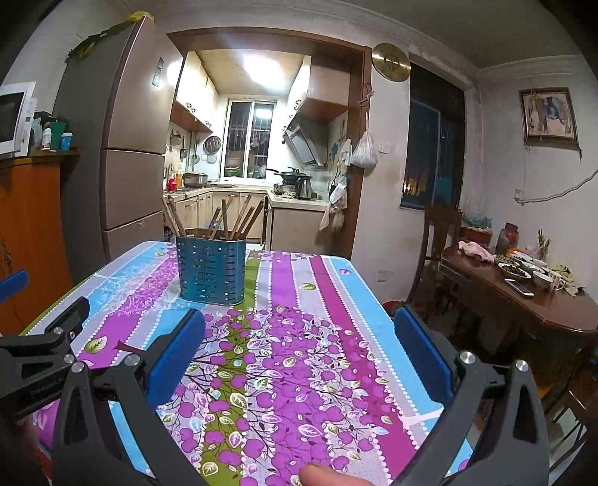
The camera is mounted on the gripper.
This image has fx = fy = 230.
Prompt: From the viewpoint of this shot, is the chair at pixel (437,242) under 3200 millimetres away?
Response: yep

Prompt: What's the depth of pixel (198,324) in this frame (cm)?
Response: 10.6 centimetres

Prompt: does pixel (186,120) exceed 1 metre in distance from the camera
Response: yep

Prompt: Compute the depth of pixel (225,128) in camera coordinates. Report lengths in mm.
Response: 3208 millimetres

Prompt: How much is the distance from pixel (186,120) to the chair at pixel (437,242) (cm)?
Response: 304.0 centimetres

